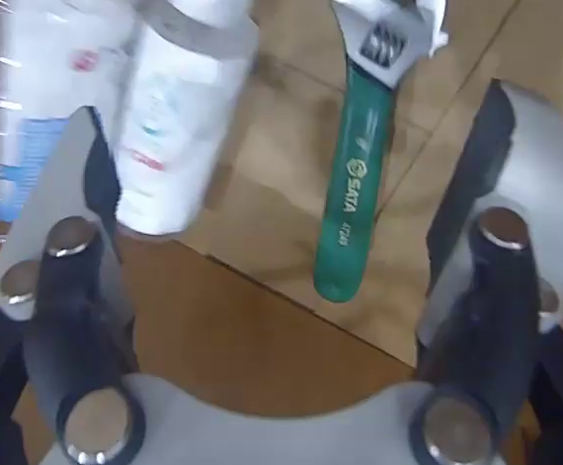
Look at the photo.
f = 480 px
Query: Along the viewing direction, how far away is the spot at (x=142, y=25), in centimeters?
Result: 14.2 cm
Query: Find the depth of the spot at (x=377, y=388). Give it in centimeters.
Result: 22.5 cm
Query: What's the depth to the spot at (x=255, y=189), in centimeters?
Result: 20.8 cm
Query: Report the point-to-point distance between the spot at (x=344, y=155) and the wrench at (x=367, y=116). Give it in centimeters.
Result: 1.7 cm
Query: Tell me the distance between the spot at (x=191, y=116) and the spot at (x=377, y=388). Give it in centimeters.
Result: 14.6 cm
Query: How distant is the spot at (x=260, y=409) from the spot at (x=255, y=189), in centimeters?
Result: 8.5 cm
